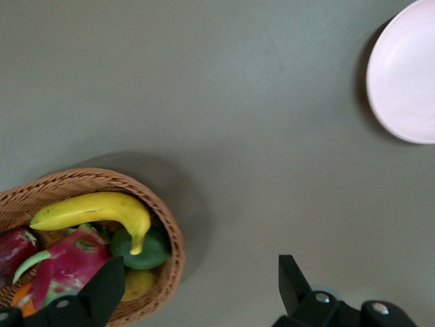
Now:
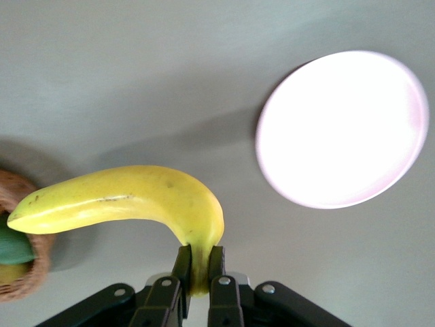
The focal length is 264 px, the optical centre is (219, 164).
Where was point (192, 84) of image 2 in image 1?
[295, 59]
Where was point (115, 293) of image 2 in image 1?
on the gripper
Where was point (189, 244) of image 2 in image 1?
moved
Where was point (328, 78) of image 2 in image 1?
[414, 27]
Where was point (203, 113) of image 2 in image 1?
[307, 83]
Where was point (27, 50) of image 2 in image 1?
[148, 60]
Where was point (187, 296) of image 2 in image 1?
on the gripper
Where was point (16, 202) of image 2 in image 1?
[155, 195]
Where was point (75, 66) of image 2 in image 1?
[190, 65]
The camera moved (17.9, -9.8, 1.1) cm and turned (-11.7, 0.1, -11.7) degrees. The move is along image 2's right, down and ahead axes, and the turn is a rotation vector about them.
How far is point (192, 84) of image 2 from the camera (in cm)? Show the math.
Same point in image 1: (295, 59)
Lens distortion: small
Without the rotation = (295, 59) rotated by (11.7, -0.1, 11.7) degrees = (330, 11)
Parallax in x = 330 - 192 = 138 px
Pixels from centre = 330 - 219 = 111 px
Depth = (focal length × move right - pixels from centre × move ahead) / parallax = (264 × 17.9 - 111 × 1.1) / 138 = (4725.6 - 122.1) / 138 = 4603.5 / 138 = 33.4 cm
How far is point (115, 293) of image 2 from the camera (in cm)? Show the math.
Same point in image 1: it moves with the camera, so can't triangulate
Estimated depth ≈ 10.7 cm
